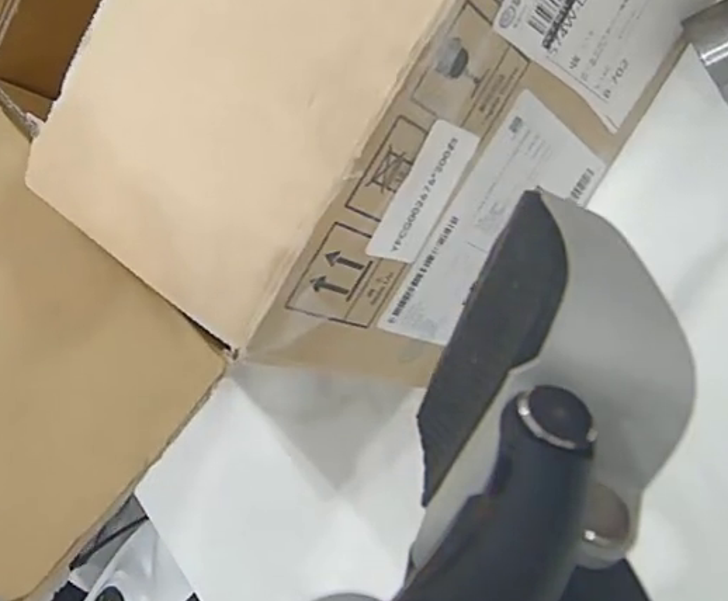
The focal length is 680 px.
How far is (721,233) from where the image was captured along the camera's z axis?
0.985 ft

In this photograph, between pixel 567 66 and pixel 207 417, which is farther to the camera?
pixel 207 417

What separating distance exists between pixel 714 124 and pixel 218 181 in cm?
20.9

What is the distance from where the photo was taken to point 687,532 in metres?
0.303

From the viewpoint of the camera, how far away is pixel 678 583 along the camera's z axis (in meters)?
0.304

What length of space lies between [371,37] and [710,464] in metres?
0.209

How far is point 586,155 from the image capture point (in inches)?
11.67

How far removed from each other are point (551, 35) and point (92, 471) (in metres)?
0.212

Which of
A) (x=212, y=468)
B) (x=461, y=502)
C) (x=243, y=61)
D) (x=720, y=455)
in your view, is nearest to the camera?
(x=461, y=502)

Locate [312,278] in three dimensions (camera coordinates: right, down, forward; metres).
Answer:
(-0.017, -0.005, 0.221)

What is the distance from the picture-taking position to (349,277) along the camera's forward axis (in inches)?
9.24

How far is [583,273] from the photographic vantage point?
0.309ft

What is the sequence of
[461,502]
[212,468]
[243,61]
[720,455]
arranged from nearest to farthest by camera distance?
[461,502], [243,61], [720,455], [212,468]

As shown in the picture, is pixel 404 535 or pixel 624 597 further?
pixel 404 535

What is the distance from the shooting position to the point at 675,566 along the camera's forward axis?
0.305 m

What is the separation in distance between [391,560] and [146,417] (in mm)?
190

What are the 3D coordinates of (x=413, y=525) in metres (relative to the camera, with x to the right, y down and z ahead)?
(0.020, 0.109, 0.366)

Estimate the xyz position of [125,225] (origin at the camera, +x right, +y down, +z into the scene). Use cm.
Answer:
(-8.5, -2.3, 23.2)

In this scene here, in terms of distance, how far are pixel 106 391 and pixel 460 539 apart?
18.3cm

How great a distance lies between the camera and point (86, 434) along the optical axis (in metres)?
0.230

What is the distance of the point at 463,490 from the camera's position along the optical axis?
0.084 meters

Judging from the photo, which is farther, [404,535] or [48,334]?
[404,535]
